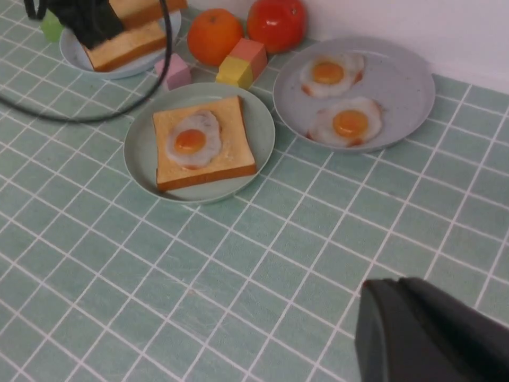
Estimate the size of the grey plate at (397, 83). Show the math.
Real size ≈ 18.7 cm
Edge pixels: (273, 94), (435, 94)
Apparent size = 435 - 273 = 162 px
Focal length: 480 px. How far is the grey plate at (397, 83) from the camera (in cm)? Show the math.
Depth = focal length * real size / apparent size = 480 * 18.7 / 162 = 55.4 cm
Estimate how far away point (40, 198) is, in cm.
60.3
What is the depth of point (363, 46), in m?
0.623
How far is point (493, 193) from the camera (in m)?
0.497
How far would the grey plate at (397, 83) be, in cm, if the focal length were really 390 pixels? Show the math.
Depth = focal length * real size / apparent size = 390 * 18.7 / 162 = 45.0 cm
